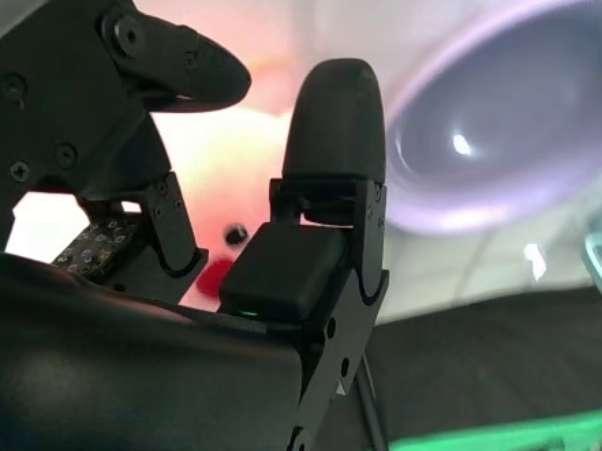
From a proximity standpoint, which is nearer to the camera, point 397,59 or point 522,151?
point 397,59

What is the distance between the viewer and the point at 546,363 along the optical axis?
92.8 cm

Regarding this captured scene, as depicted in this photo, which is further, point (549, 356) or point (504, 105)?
point (549, 356)

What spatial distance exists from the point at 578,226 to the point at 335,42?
0.344 m

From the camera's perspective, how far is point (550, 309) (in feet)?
3.213

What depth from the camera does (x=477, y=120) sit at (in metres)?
0.332

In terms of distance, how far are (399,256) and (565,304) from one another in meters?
0.688

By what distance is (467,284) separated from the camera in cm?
54.1

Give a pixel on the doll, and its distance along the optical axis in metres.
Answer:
(219, 187), 0.327 metres

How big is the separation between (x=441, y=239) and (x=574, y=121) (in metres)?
0.146

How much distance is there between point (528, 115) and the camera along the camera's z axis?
13.23 inches

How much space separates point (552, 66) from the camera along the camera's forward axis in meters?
0.304

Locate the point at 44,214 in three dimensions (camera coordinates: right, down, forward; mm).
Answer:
(-143, -6, 303)

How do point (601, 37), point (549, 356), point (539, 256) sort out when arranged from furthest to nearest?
point (549, 356)
point (539, 256)
point (601, 37)

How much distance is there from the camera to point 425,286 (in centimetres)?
52.4

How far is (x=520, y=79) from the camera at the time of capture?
309 millimetres

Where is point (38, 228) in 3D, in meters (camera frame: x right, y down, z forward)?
(-0.150, 0.002, 0.310)

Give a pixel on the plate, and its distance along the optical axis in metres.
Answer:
[531,105], 0.329 metres

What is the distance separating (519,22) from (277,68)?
0.389ft
